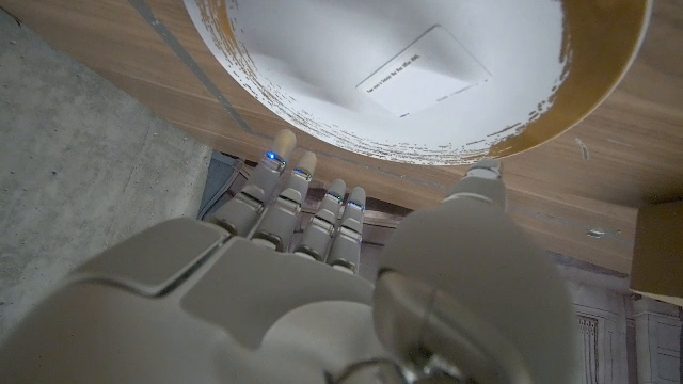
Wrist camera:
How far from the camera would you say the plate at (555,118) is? about 14.8 cm
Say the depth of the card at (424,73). about 16.2 cm
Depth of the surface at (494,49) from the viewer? about 13.0 cm
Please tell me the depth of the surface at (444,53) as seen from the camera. about 14.2 cm
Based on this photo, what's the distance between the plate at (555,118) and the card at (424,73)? about 8.5 cm
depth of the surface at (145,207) about 54.1 cm
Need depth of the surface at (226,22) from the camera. about 16.8 cm
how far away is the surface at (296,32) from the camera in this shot about 16.2 cm
